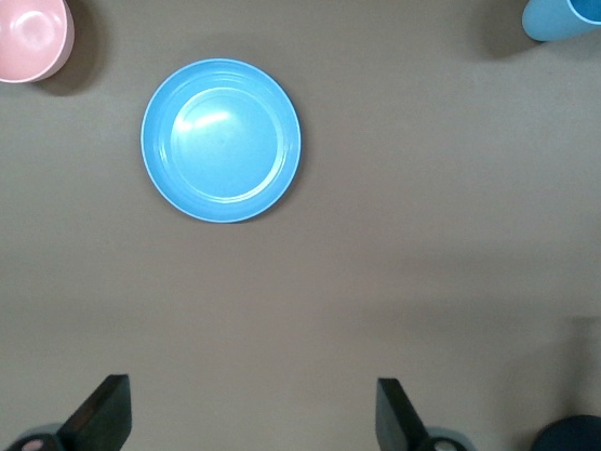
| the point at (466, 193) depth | 55 cm |
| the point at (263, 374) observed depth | 58 cm |
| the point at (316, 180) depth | 54 cm |
